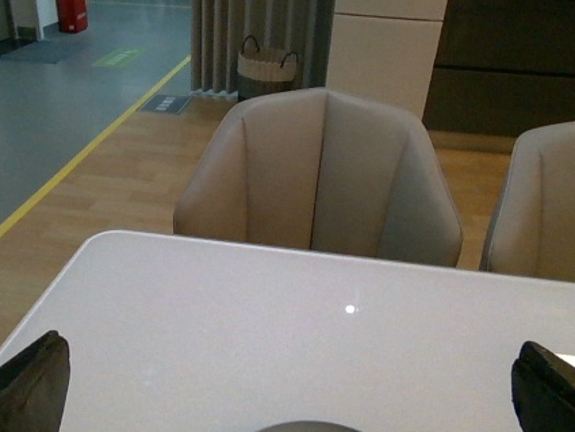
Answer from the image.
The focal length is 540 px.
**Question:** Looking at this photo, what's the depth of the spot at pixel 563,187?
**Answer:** About 91.9 cm.

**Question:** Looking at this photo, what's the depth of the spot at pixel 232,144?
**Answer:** About 88.3 cm.

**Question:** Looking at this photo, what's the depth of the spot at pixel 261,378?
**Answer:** About 58.5 cm.

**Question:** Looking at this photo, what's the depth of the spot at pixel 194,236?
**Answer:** About 88.4 cm.

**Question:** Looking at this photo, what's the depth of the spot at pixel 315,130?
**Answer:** About 90.6 cm.

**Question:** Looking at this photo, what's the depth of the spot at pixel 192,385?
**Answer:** About 56.6 cm.

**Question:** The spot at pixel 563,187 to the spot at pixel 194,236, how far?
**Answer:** About 60.8 cm.

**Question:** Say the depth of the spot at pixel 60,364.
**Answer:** About 9.1 cm.

